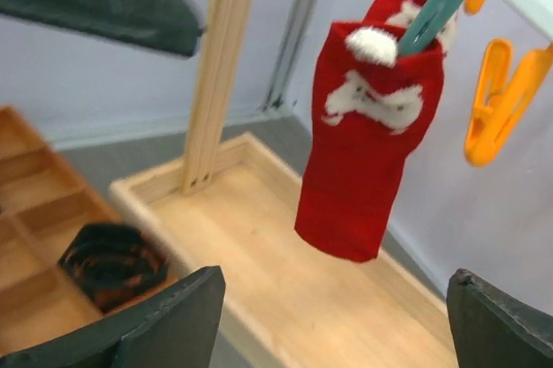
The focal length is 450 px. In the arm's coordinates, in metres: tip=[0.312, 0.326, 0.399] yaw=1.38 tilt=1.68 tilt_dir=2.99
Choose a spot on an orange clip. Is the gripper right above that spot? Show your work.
Orange clip: at (501, 99)
Spot straight below the gripper: below the image
Offset right in the image ≈ 0.062 m
Offset up in the image ≈ 0.083 m
Image right, in the arm's axes = (cos(yaw), sin(yaw)) = (cos(1.38), sin(1.38)) = (0.190, 0.982)
Image up, in the arm's axes = (-sin(yaw), cos(yaw)) = (-0.982, 0.190)
Move = offset right · image right + offset up · image up = 0.062 · (0.190, 0.982) + 0.083 · (-0.982, 0.190) = (-0.070, 0.077) m
Goal = tip + move = (0.312, 0.326) + (-0.070, 0.077) = (0.242, 0.403) m
Length of the move = √((-0.070)² + 0.077²) = 0.104 m
Lined up (within 0.02 m)? 0.104 ≥ 0.02, so no
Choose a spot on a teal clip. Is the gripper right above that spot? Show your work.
Teal clip: at (441, 6)
Spot straight below the gripper: below the image
Offset right in the image ≈ 0.039 m
Offset up in the image ≈ 0.150 m
Image right, in the arm's axes = (cos(yaw), sin(yaw)) = (cos(1.38), sin(1.38)) = (0.190, 0.982)
Image up, in the arm's axes = (-sin(yaw), cos(yaw)) = (-0.982, 0.190)
Move = offset right · image right + offset up · image up = 0.039 · (0.190, 0.982) + 0.150 · (-0.982, 0.190) = (-0.140, 0.067) m
Goal = tip + move = (0.312, 0.326) + (-0.140, 0.067) = (0.172, 0.393) m
Length of the move = √((-0.140)² + 0.067²) = 0.155 m
Lined up (within 0.02 m)? 0.155 ≥ 0.02, so no
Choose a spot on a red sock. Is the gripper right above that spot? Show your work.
Red sock: at (365, 140)
Spot straight below the gripper: below the image
Offset right in the image ≈ 0.039 m
Offset up in the image ≈ 0.162 m
Image right, in the arm's axes = (cos(yaw), sin(yaw)) = (cos(1.38), sin(1.38)) = (0.190, 0.982)
Image up, in the arm's axes = (-sin(yaw), cos(yaw)) = (-0.982, 0.190)
Move = offset right · image right + offset up · image up = 0.039 · (0.190, 0.982) + 0.162 · (-0.982, 0.190) = (-0.152, 0.069) m
Goal = tip + move = (0.312, 0.326) + (-0.152, 0.069) = (0.160, 0.395) m
Length of the move = √((-0.152)² + 0.069²) = 0.167 m
Lined up (within 0.02 m)? 0.167 ≥ 0.02, so no
